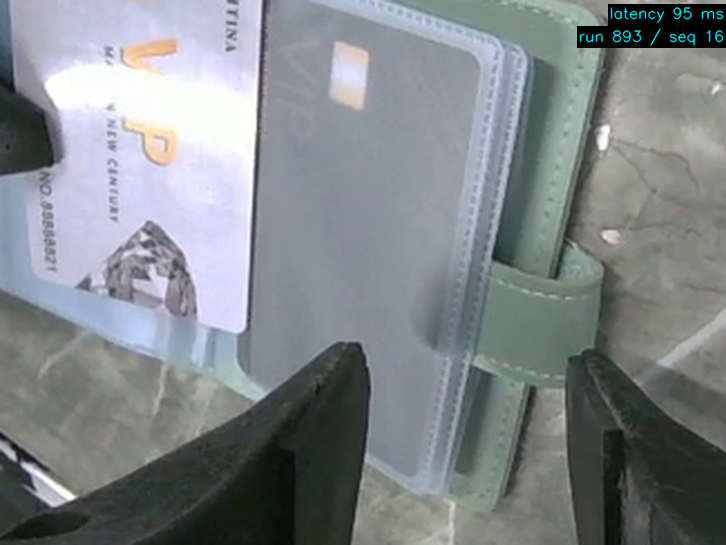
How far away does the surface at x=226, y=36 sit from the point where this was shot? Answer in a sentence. The surface at x=226, y=36 is at a depth of 0.172 metres.
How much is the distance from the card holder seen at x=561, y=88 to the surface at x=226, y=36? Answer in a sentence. The real-world distance between the card holder seen at x=561, y=88 and the surface at x=226, y=36 is approximately 0.067 metres.
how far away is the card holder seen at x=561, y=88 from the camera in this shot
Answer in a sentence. From the viewpoint of this photo, the card holder seen at x=561, y=88 is 0.143 metres away.
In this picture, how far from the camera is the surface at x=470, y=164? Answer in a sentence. The estimated depth of the surface at x=470, y=164 from the camera is 0.146 metres.
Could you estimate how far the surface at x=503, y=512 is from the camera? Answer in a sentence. The depth of the surface at x=503, y=512 is 0.185 metres.
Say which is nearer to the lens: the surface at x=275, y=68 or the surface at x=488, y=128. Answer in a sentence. The surface at x=275, y=68 and the surface at x=488, y=128 differ in depth, and the closer of them is the surface at x=488, y=128.
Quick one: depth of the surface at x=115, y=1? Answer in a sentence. The distance between the lens and the surface at x=115, y=1 is 0.178 metres.
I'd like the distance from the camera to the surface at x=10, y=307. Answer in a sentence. The surface at x=10, y=307 lies at roughly 0.257 metres from the camera.
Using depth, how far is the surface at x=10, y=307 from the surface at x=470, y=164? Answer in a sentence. Measured in 3D, the distance from the surface at x=10, y=307 to the surface at x=470, y=164 is 0.161 metres.
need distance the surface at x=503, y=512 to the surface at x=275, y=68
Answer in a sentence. Measured in 3D, the distance from the surface at x=503, y=512 to the surface at x=275, y=68 is 0.101 metres.
